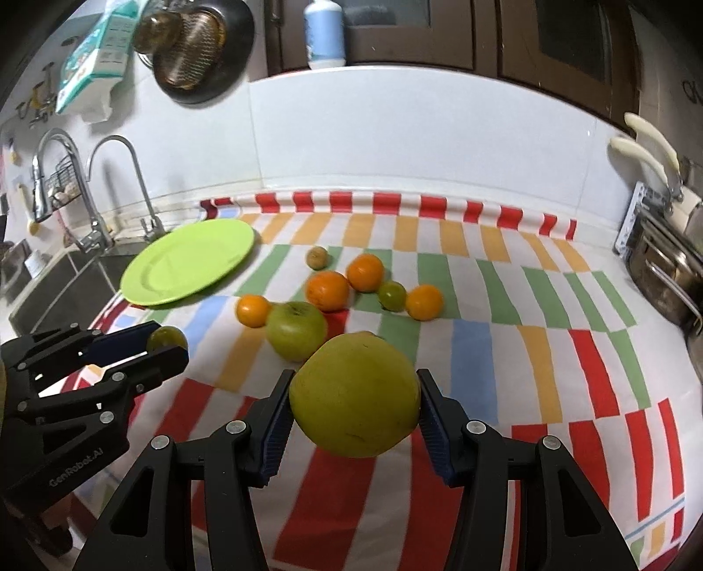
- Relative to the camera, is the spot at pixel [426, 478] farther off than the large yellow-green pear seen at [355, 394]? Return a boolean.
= True
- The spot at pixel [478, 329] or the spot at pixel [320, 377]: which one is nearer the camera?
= spot at pixel [320, 377]
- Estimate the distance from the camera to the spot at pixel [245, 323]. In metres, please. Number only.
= 0.243
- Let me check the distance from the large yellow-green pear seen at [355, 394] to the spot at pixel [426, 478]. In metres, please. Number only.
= 0.116
